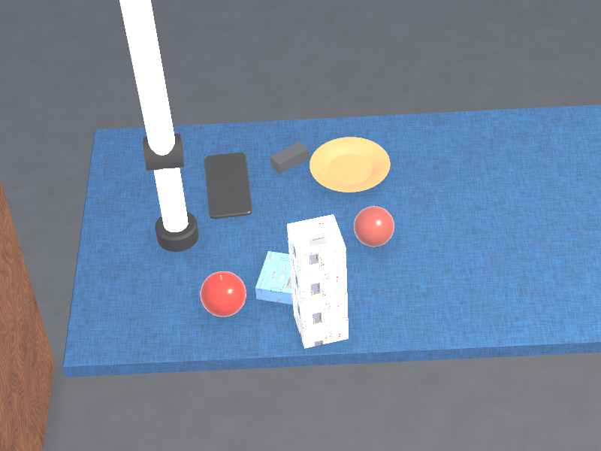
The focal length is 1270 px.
depth from camera for the surface at (346, 138)
Round it.
7 ft
distance camera the box seen at (275, 279)
Round it.
7 ft
how far away is the box seen at (275, 279) from the plate seen at (349, 164)
Round it.
1 ft
i need the depth for the plate seen at (349, 164)
Round it.
7 ft
So is the ball seen at (373, 226) further from the camera than 17 ft, would you say? Yes or no?
no
Quick one: depth of the block seen at (289, 157)? Round it.
7 ft
Out of the surface at (161, 43) and the surface at (306, 335), which one is the farther away?
the surface at (161, 43)
distance from camera to the surface at (152, 31)? Round it.
6 ft
